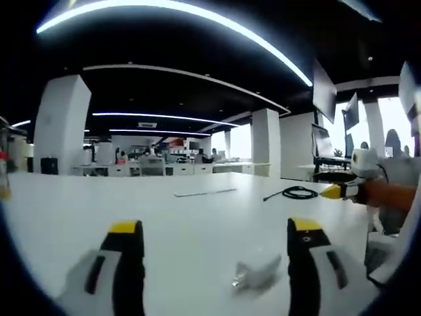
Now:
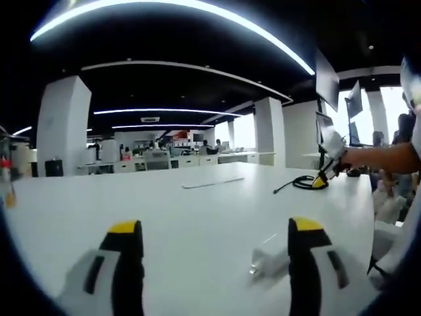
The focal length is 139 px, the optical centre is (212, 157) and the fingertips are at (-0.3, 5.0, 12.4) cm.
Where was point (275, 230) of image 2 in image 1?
[263, 242]
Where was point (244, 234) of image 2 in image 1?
[231, 245]
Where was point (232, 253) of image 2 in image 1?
[218, 263]
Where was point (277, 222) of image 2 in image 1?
[266, 233]
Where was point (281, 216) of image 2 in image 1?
[270, 227]
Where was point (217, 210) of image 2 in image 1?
[207, 220]
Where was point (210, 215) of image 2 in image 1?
[199, 224]
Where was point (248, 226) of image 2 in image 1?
[237, 237]
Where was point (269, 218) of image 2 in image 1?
[258, 229]
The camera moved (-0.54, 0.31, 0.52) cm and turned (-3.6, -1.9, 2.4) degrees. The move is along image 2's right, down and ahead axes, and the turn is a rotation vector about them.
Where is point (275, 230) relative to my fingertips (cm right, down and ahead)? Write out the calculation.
In image 1: (263, 242)
Lens distortion: too large to triangulate
Depth ≈ 20.9 cm
Right of the camera ≈ 11.5 cm
Down from the camera ≈ 13.4 cm
From the fingertips = (right, down, depth) − fingertips = (11.5, 13.4, 20.9) − (-0.3, 5.0, 12.4) = (11.8, 8.4, 8.5) cm
Between the fingers? no
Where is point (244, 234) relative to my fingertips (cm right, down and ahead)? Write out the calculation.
In image 1: (231, 245)
Lens distortion: too large to triangulate
Depth ≈ 21.4 cm
Right of the camera ≈ 5.6 cm
Down from the camera ≈ 13.6 cm
From the fingertips = (right, down, depth) − fingertips = (5.6, 13.6, 21.4) − (-0.3, 5.0, 12.4) = (5.9, 8.6, 9.0) cm
Between the fingers? no
